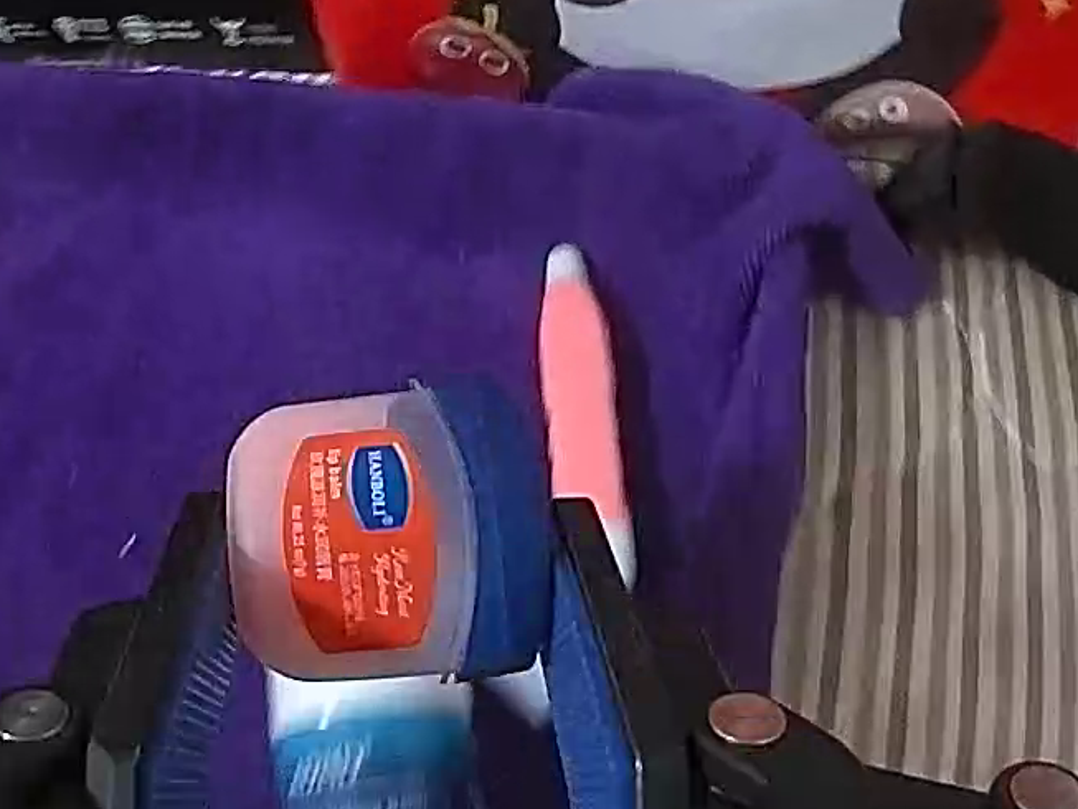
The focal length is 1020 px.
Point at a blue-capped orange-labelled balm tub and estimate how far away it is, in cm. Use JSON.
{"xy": [390, 527], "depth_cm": 10.7}
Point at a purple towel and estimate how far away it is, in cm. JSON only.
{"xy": [134, 266], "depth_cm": 27.6}
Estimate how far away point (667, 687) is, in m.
0.084
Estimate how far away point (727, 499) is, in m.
0.186
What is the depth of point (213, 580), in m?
0.102
